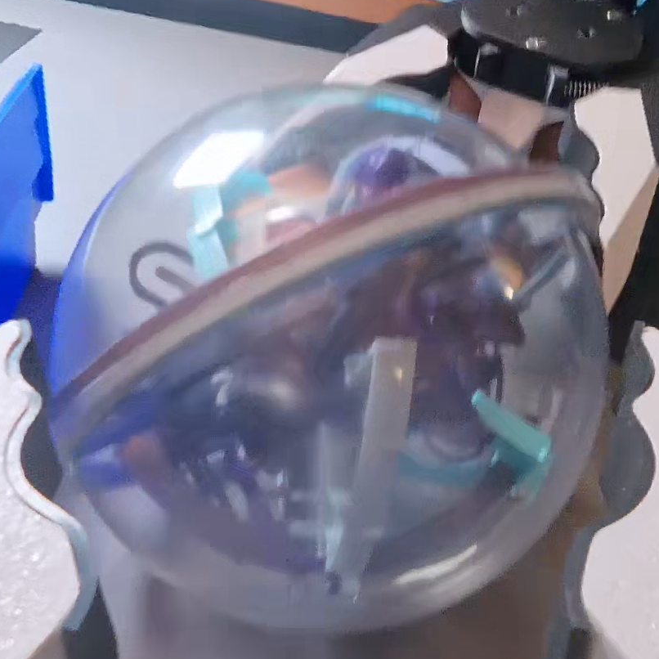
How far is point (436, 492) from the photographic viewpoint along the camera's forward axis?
0.137 meters

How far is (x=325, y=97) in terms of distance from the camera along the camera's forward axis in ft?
0.514

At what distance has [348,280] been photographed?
0.393 feet

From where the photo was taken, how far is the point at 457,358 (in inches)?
5.29
